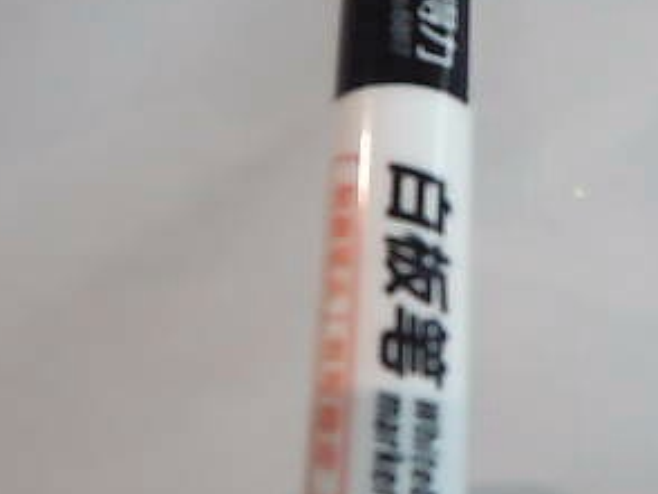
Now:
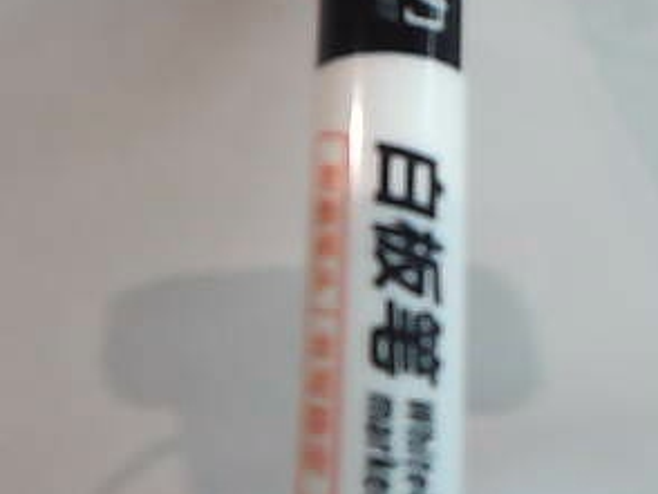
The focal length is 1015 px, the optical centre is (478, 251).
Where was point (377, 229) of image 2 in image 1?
moved
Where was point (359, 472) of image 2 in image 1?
moved
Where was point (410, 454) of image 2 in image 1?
moved
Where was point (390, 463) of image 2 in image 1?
moved
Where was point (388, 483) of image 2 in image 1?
moved
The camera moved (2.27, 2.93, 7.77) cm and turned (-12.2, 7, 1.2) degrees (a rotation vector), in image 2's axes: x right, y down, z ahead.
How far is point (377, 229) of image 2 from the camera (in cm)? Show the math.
Same point in image 1: it moved, so can't triangulate
Depth by eye ~ 9.6 cm
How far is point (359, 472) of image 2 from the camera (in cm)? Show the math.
Same point in image 1: it moved, so can't triangulate
Depth by eye ~ 9.0 cm
